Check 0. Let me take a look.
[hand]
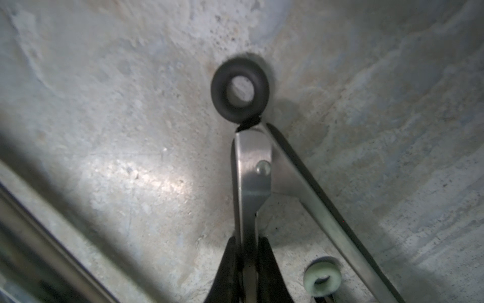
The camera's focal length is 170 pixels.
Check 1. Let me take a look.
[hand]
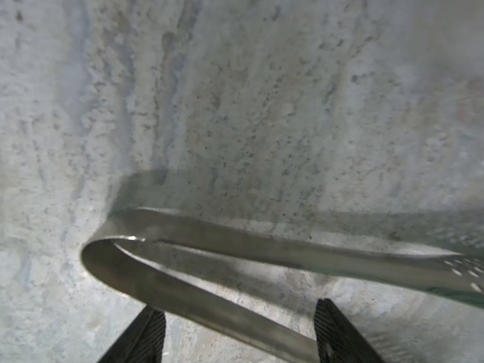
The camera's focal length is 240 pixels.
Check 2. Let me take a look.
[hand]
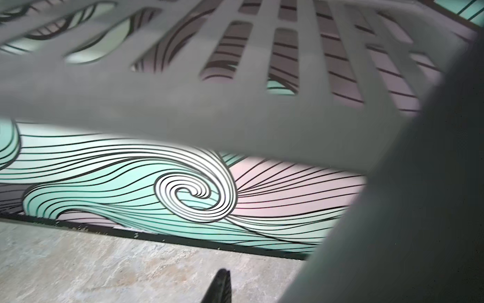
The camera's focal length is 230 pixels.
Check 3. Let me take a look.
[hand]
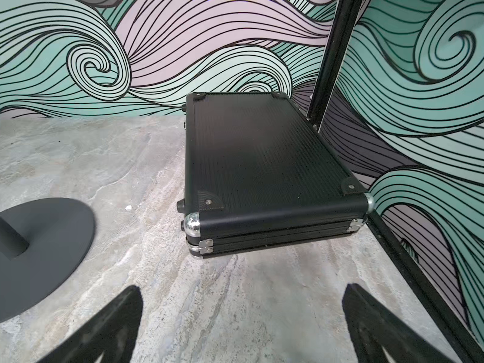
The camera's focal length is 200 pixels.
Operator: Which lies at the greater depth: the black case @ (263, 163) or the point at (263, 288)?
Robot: The black case @ (263, 163)
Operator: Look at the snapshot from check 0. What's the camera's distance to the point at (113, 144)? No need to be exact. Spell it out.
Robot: Eight centimetres
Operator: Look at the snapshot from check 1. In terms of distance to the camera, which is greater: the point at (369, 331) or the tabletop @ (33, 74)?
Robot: The point at (369, 331)
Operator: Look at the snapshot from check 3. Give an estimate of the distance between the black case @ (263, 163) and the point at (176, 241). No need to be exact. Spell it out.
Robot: Fourteen centimetres
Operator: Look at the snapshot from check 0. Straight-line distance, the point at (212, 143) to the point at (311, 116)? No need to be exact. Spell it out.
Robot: Five centimetres
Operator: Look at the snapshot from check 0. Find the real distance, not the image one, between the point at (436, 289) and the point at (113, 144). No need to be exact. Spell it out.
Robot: Twenty-three centimetres
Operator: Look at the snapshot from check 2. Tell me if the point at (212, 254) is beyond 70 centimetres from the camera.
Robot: No
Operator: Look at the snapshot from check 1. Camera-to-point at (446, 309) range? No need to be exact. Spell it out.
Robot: Thirteen centimetres
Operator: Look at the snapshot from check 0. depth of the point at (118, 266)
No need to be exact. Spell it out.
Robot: Ten centimetres
